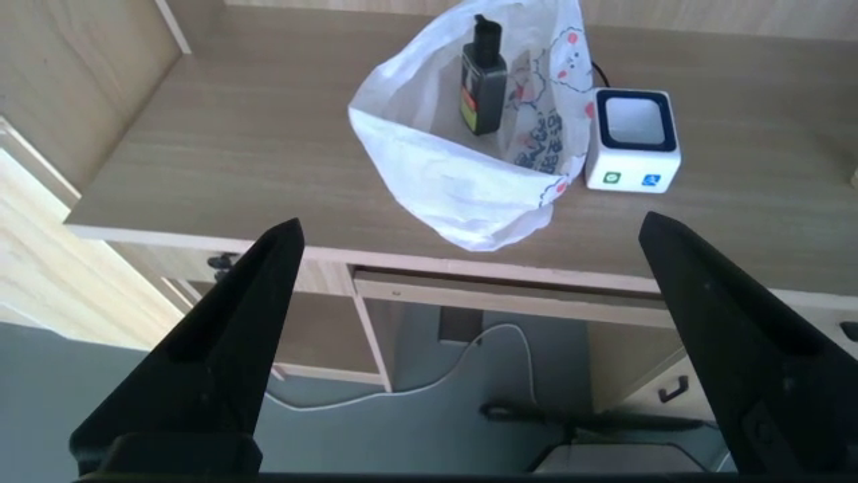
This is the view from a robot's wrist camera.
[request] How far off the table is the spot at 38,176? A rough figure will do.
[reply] Its height is 1 inch.
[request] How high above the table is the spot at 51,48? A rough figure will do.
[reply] Its height is 4 inches.
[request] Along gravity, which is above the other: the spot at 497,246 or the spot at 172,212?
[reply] The spot at 497,246 is higher.
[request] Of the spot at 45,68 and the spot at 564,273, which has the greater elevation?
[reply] It's the spot at 45,68.
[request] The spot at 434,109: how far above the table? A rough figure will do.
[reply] Its height is 1 inch.
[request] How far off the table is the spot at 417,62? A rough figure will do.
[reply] It's 4 inches up.
